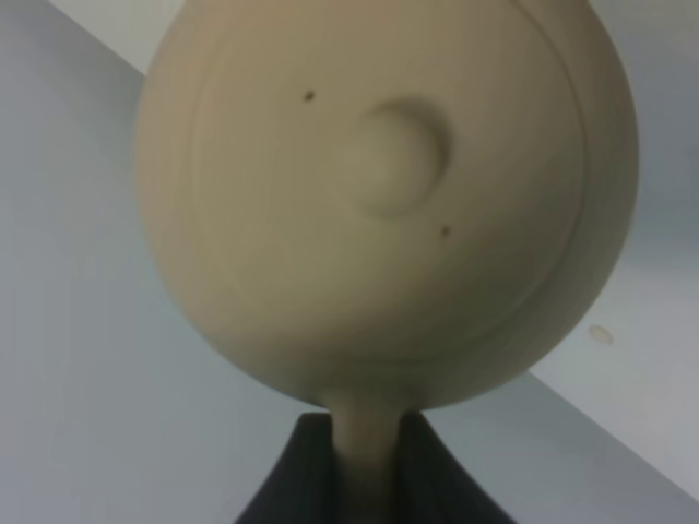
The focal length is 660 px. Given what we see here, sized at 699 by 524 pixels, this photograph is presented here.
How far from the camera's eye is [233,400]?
0.367 metres

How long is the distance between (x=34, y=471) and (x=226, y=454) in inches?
3.75

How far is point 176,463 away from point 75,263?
121 millimetres

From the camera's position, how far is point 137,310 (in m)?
0.367

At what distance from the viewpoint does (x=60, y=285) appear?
360mm

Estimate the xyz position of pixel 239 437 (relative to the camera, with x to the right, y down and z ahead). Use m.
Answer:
(-0.060, 0.097, 0.363)

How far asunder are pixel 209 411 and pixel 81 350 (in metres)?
0.074

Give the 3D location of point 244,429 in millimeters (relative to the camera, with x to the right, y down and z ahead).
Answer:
(-57, 93, 365)

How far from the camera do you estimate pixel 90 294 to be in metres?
0.363

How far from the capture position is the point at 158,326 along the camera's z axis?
1.204 ft

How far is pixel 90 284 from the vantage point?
36.4 centimetres

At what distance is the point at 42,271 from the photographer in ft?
1.177

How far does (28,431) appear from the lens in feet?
1.120

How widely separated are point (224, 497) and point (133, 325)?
10.4 centimetres

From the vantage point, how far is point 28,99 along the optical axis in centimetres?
37.9

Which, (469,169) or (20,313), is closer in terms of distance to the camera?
(469,169)

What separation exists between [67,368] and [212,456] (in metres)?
0.089

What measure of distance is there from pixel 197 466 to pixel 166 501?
2.2cm

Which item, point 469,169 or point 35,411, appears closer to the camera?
point 469,169

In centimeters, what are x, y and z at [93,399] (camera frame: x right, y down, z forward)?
(-13.4, 7.3, 35.2)
